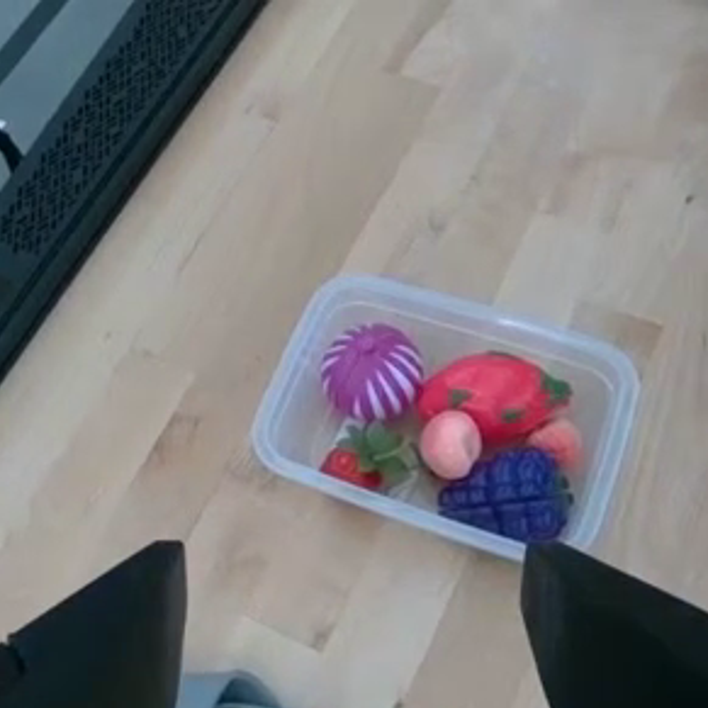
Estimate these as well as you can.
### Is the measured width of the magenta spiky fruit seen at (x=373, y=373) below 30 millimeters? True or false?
false

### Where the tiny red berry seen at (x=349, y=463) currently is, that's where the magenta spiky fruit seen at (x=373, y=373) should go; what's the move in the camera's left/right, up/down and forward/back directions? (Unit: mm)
13 millimeters to the left / 47 millimeters down / 9 millimeters back

